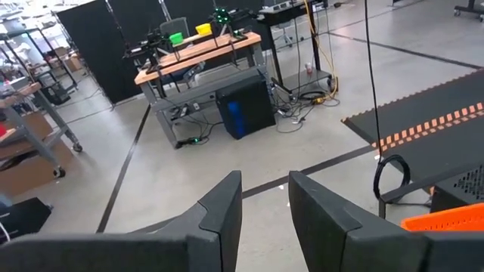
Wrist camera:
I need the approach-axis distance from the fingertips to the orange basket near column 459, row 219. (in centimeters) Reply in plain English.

Projected onto the approach axis, the distance from the fingertips to the orange basket near column 459, row 219 comes to 16.7 cm.

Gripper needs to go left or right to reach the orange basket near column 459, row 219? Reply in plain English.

To line up with the orange basket near column 459, row 219, the gripper must shift right.

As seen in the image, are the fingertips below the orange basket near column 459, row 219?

No.

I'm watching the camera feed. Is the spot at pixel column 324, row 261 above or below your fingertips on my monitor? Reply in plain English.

In the picture, the spot at pixel column 324, row 261 is below the fingertips.

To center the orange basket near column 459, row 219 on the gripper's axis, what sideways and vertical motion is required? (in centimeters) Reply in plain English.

Aligning the claw with the orange basket near column 459, row 219 in gripper coordinates takes 27.3 cm right and 15.4 cm down.

